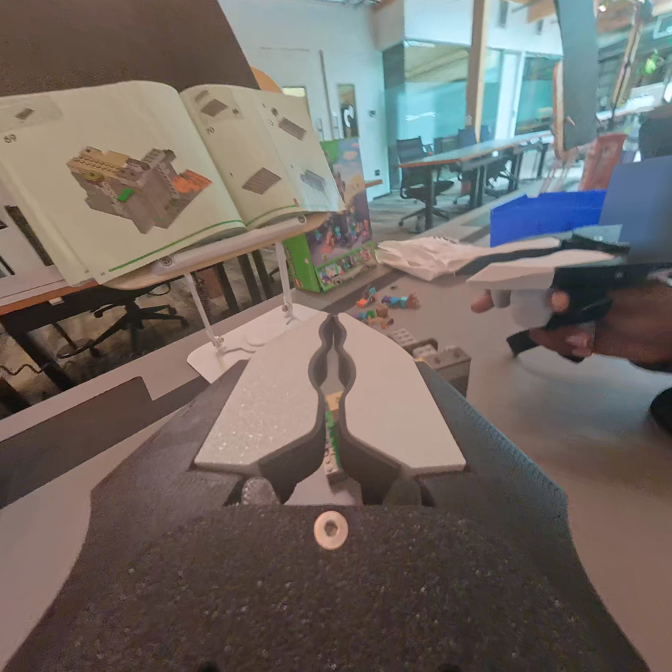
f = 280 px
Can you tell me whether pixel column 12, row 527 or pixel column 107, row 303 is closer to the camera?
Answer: pixel column 12, row 527
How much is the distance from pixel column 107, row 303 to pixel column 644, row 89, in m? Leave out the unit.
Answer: 7.23
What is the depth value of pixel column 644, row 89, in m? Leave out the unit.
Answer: 4.17
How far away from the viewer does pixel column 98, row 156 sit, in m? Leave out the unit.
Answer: 0.29
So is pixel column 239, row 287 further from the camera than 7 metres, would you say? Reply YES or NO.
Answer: NO
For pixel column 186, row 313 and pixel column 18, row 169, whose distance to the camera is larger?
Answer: pixel column 186, row 313
